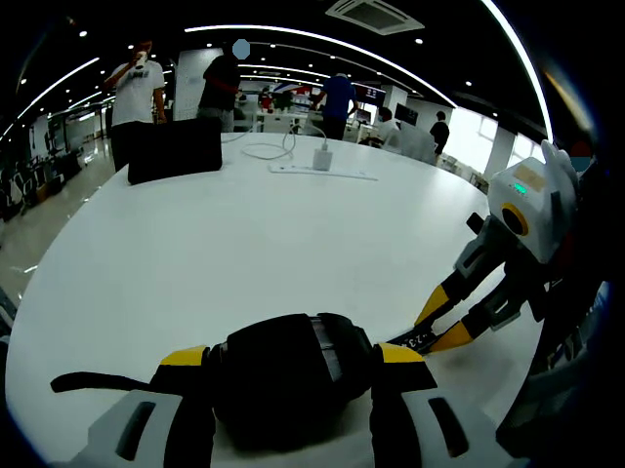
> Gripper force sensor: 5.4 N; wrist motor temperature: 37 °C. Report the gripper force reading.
5.4 N
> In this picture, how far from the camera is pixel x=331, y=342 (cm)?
Roughly 7.5 cm from the viewpoint.
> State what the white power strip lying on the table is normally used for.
Supplying power to plugged-in devices
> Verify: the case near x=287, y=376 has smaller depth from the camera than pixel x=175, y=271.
yes
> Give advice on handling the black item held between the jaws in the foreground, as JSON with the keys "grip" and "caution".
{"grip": "hold it steadily from both sides without squeezing too hard", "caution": "keep the loose strap-like end from catching on the jaws"}
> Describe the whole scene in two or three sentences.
A wide-angle view looks across a white table in an office-like room with a dark ceiling and bright strip lights. In the foreground, gripper jaws with yellow tips hold a black object, and another similar gripper reaches in from the right. Several people are standing in the background beyond the table.
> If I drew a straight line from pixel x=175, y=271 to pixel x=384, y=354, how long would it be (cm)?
That's roughly 20.2 cm.
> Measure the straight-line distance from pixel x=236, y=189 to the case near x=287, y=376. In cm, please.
Approximately 34.0 cm.
